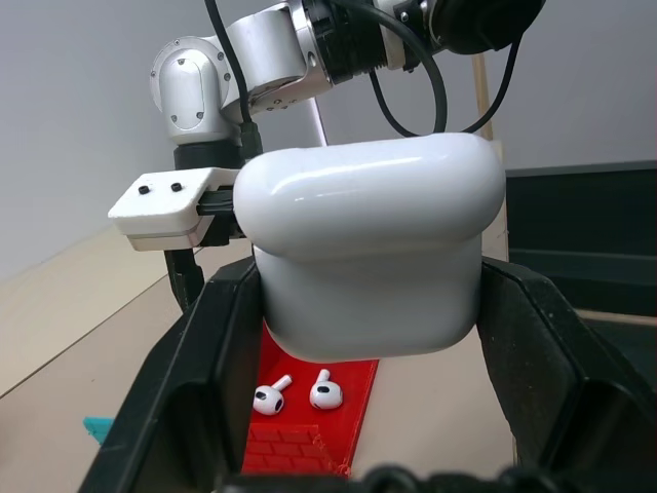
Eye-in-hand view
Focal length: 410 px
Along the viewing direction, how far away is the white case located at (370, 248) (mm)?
It's 76mm away.
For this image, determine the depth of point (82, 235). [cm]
75.5cm.
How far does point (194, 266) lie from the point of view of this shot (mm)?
That's 233mm.
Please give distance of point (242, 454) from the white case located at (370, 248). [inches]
Somewhere around 1.7in.
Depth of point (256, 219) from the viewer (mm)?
I'd say 73mm.
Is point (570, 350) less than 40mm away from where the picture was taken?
No
